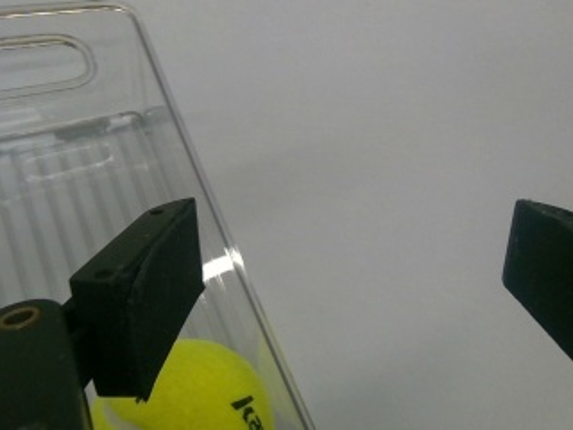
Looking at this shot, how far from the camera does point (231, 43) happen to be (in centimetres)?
27.8

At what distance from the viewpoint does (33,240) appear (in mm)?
203

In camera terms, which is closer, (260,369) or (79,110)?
(260,369)

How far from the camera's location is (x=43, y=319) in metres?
0.066

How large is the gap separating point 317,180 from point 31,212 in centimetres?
15.8

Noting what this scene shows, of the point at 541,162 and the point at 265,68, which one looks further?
the point at 541,162

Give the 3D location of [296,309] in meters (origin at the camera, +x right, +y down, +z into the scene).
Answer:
(0.006, 0.052, 0.216)

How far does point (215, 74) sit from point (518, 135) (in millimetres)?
244

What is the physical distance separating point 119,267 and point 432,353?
203 mm

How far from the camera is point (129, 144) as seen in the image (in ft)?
0.764

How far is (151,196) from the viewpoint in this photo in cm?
22.4

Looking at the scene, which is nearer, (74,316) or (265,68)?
(74,316)

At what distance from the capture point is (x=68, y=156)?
0.729 ft

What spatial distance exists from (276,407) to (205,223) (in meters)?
0.105

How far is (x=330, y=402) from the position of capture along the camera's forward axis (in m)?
0.201

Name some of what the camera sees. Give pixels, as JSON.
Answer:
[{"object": "yellow ball", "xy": [194, 391]}, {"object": "clear tray", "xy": [42, 169]}]

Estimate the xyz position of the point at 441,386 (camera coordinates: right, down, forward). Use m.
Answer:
(0.088, 0.098, 0.215)

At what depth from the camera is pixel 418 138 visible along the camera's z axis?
28.1cm
